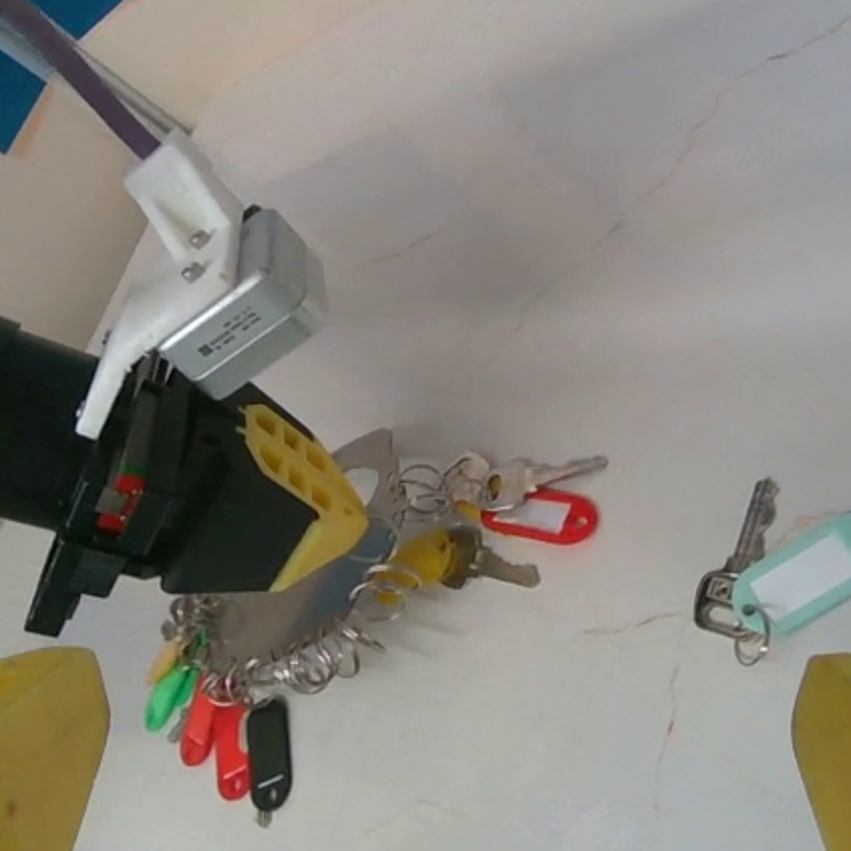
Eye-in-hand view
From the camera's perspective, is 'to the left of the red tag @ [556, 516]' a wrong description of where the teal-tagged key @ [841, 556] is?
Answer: yes
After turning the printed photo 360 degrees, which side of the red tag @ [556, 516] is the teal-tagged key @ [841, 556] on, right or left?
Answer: right
